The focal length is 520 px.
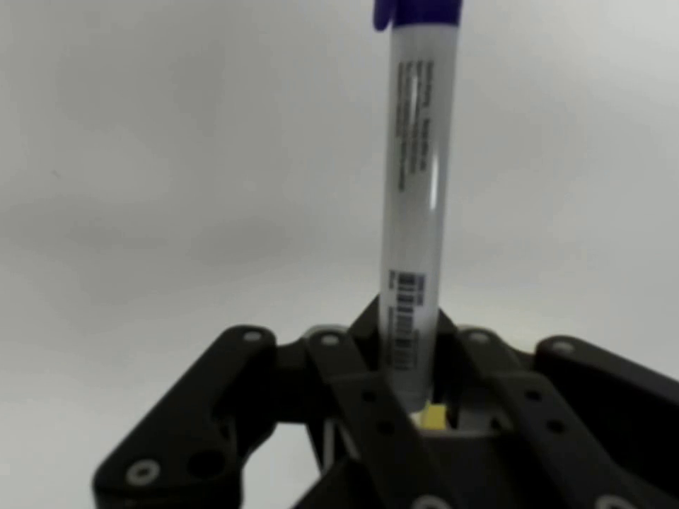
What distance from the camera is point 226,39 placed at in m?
0.209

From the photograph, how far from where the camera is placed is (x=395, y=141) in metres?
0.122

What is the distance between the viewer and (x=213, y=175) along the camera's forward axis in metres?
0.235

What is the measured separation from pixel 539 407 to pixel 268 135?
17.2 cm

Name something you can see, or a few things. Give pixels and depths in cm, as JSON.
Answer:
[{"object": "marker", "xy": [419, 198], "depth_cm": 12.3}]

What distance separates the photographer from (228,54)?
0.695 feet

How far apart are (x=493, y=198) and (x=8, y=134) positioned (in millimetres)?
228

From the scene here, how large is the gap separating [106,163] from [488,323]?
22.9 centimetres

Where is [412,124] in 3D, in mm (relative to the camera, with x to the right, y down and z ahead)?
(16, -29, 118)

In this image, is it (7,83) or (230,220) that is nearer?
(7,83)

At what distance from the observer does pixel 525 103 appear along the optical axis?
0.832 ft

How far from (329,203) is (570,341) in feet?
0.490

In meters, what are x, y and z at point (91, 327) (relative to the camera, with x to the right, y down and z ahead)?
(-0.127, 0.038, 0.258)

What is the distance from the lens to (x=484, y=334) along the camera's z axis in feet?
0.436

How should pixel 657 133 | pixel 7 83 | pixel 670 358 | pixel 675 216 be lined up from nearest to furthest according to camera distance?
pixel 7 83 < pixel 657 133 < pixel 675 216 < pixel 670 358

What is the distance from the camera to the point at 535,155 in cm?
26.9

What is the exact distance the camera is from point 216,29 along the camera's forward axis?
20.6 cm

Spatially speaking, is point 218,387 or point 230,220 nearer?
point 218,387
